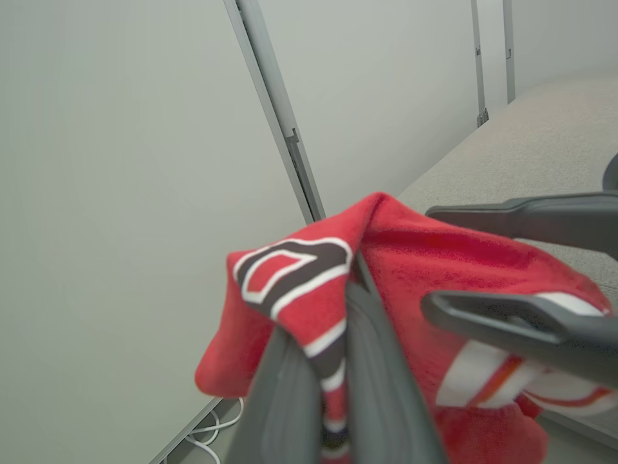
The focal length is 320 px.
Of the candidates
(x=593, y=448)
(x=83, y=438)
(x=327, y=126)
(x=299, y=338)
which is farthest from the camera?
(x=327, y=126)

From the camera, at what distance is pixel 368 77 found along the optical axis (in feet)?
2.861

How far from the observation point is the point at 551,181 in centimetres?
44.2

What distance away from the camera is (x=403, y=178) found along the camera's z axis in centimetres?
107.2

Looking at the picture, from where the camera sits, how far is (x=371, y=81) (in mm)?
878

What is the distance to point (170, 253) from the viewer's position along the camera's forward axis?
0.602m

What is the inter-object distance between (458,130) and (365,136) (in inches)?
25.13

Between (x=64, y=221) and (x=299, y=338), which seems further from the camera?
(x=64, y=221)

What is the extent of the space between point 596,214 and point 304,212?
2.379ft

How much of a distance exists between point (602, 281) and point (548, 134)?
1.318 feet

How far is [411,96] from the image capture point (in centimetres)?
101.8

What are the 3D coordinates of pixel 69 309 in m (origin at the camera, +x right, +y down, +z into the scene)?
(-0.365, 0.119, 0.512)

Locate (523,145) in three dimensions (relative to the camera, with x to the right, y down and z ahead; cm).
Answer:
(42.2, -17.0, 56.9)

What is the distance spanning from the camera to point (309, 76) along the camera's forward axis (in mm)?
740

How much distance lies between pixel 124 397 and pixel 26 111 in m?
0.480

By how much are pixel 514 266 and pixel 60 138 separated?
584 millimetres

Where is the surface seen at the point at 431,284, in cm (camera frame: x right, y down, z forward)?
(3.9, 1.7, 9.7)

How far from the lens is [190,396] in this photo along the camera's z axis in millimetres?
667

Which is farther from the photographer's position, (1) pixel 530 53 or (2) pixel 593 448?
(1) pixel 530 53

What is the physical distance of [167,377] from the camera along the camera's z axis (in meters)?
0.630

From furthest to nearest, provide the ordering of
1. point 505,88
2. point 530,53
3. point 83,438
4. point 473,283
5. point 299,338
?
point 505,88 → point 530,53 → point 83,438 → point 473,283 → point 299,338

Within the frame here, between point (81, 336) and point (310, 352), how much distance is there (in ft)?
1.980

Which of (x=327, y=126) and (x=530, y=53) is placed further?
(x=530, y=53)
